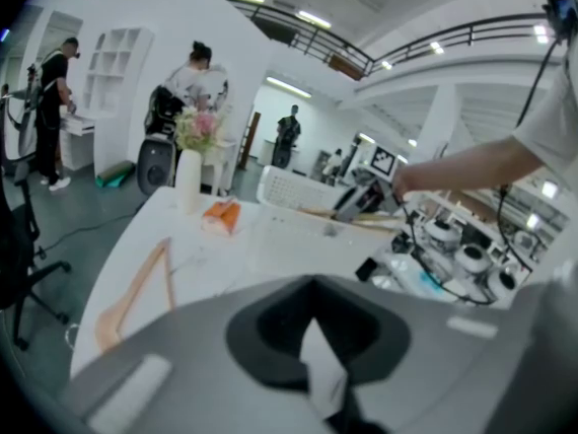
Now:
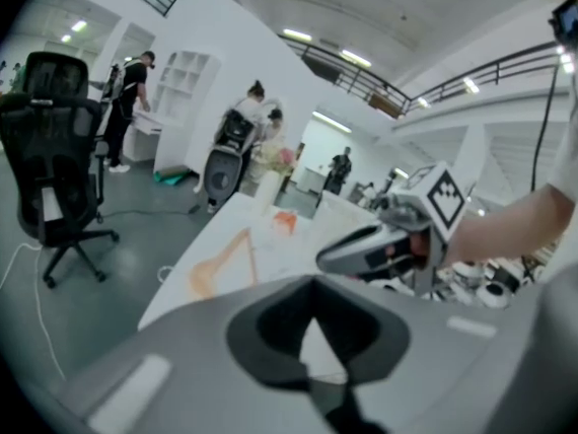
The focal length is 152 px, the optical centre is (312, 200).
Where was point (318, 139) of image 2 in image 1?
[276, 106]
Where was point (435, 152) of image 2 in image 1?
[401, 115]
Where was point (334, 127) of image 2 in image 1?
[291, 92]
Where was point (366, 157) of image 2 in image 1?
[327, 122]
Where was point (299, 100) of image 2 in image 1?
[246, 63]
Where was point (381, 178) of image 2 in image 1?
[347, 144]
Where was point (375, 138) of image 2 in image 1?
[337, 102]
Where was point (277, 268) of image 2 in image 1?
[208, 294]
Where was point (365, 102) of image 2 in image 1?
[325, 64]
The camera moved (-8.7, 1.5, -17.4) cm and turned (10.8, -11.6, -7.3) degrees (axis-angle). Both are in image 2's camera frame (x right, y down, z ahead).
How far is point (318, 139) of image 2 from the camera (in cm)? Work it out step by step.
Same point in image 1: (276, 106)
Lens distortion: too large to triangulate
Estimated depth ~ 432.8 cm
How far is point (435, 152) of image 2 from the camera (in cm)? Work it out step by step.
Same point in image 1: (401, 115)
Lens distortion: too large to triangulate
Estimated depth ~ 310.2 cm
